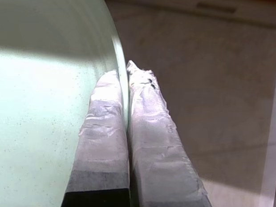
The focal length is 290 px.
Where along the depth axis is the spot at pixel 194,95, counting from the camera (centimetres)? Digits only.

66.5

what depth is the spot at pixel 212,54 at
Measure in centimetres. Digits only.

65.8

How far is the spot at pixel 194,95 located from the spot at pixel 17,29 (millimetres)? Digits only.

537

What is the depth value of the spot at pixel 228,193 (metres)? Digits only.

0.663

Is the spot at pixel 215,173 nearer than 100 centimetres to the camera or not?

Yes

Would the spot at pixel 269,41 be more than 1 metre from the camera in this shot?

No

